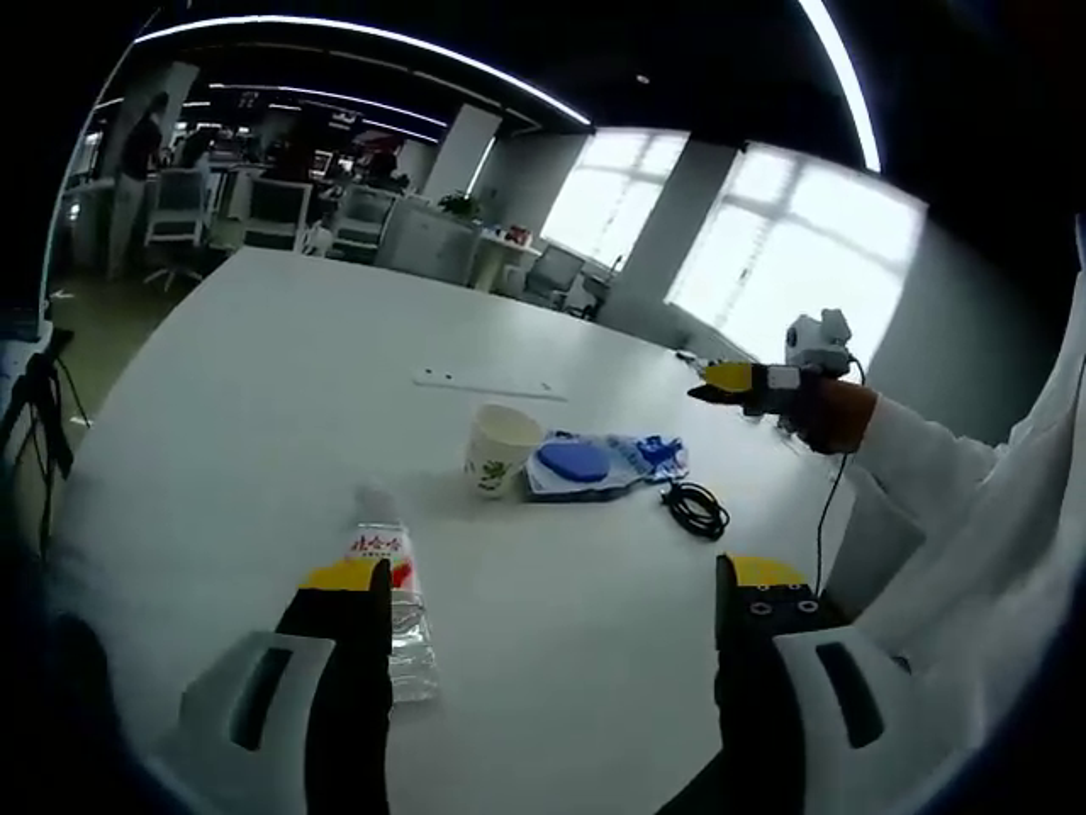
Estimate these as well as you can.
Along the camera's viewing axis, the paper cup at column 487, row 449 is 0.33 meters out.
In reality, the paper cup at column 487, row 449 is 0.06 meters wide.
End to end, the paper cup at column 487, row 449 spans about 0.09 meters.
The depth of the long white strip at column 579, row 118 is 3.48 meters.
